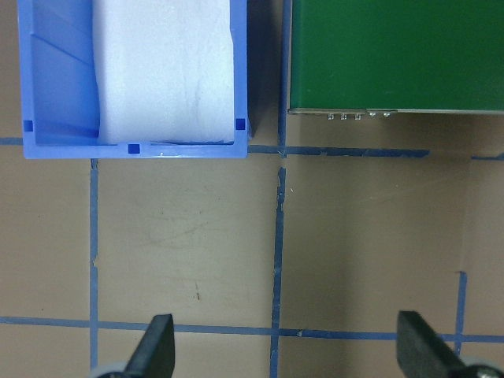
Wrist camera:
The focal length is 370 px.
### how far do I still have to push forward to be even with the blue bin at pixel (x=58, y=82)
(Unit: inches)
Approximately 8.5 inches.

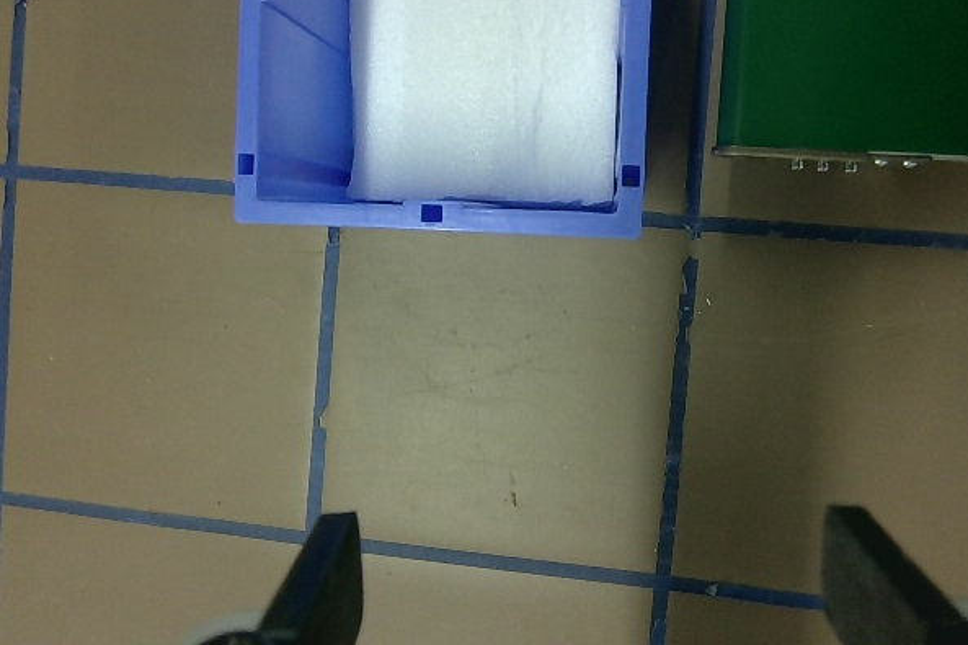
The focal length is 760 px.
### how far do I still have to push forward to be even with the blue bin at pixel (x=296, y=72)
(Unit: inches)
Approximately 10.4 inches.

